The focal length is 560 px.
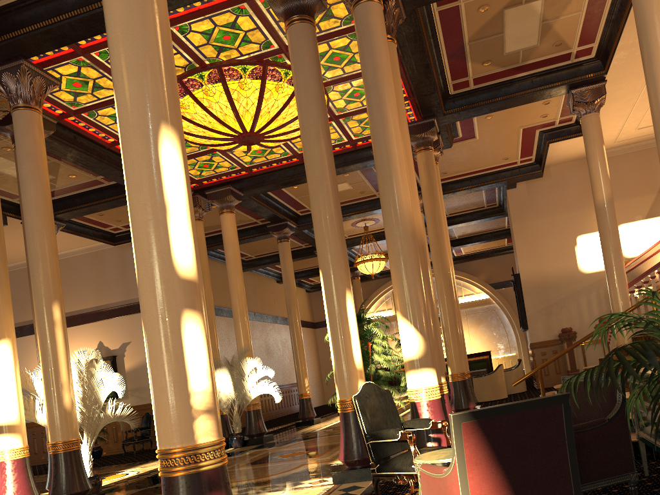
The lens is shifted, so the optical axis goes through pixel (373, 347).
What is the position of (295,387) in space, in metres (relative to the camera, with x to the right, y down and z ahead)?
(-3.55, 1.84, 25.52)

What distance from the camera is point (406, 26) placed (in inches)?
309

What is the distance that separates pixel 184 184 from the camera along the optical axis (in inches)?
124

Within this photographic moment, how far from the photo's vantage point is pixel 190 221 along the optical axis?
10.4 feet

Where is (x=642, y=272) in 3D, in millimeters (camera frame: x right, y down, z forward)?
(6378, -1791, 13380)

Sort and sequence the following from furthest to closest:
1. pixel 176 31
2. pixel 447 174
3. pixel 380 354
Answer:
pixel 447 174, pixel 176 31, pixel 380 354

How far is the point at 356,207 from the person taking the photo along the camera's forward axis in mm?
16472

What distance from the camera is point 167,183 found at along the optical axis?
3.07m

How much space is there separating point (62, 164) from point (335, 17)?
6.54 metres

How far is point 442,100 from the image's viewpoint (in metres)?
10.4

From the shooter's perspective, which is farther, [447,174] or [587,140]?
[447,174]

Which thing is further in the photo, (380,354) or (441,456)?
(380,354)

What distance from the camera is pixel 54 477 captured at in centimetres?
715

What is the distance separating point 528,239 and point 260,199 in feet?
25.2

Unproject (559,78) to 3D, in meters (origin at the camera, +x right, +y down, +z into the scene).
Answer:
(3.36, -4.97, 10.36)

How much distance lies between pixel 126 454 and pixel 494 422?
15.4 m

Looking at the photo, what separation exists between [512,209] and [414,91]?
24.5 ft

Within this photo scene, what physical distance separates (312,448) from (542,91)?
7815 millimetres

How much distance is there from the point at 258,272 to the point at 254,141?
512 inches

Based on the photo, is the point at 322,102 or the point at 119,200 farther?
the point at 119,200

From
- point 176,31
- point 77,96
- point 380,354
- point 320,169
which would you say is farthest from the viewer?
point 77,96

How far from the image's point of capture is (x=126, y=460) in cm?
1381

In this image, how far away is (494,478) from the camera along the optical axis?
2606mm
